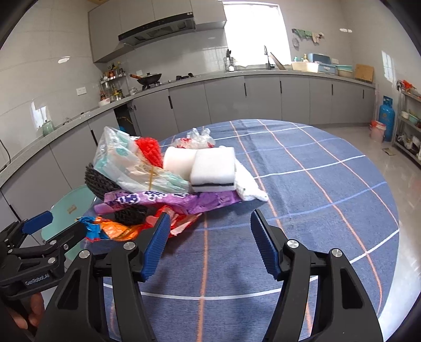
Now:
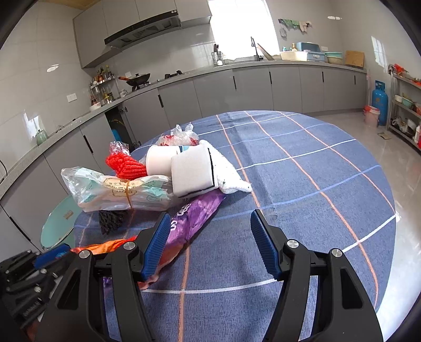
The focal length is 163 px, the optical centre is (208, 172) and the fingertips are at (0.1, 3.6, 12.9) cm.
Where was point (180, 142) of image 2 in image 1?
[198, 146]
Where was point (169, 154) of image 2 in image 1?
[187, 157]
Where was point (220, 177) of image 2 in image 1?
[240, 184]
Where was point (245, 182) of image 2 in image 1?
[262, 191]
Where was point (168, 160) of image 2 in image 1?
[187, 163]
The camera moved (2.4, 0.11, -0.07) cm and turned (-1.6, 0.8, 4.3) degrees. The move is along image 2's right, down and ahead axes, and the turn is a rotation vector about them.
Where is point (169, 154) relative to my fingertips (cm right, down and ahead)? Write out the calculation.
Match in image 1: (187, 157)
Lens distortion: too large to triangulate
Depth by eye ≈ 24.6 cm
Right of the camera ≈ -6.1 cm
Down from the camera ≈ -2.8 cm
Offset = (right, down, depth) - fingertips = (-6.1, -2.8, 24.6) - (0.1, 3.6, 12.9) = (-6.2, -6.4, 11.7) cm
Would closing now pinch that exact spot? no
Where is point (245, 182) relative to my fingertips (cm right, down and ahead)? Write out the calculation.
Match in image 1: (262, 191)
Lens distortion: too large to triangulate
Depth by eye ≈ 21.6 cm
Right of the camera = (x - centre x) · depth / focal length = (245 - 208) · 21.6 / 163 = 4.9 cm
Down from the camera = (y - centre y) · depth / focal length = (182 - 172) · 21.6 / 163 = 1.3 cm
Offset = (right, down, depth) - fingertips = (4.9, 1.3, 21.6) - (0.1, 3.6, 12.9) = (4.8, -2.3, 8.7) cm
Would closing now pinch that exact spot? no
